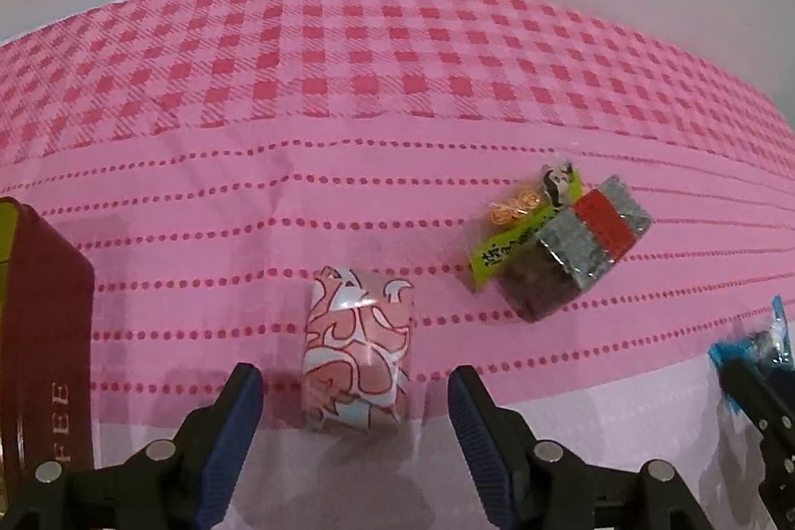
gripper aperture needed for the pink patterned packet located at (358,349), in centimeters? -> 3.0 cm
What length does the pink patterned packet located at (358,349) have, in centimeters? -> 4.7 cm
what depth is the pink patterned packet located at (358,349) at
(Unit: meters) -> 0.114 m
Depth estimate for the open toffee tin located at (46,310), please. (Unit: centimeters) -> 10.6 cm
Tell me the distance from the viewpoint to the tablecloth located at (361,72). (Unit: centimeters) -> 19.6 cm
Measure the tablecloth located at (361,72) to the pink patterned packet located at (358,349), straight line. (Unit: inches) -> 5.9 in
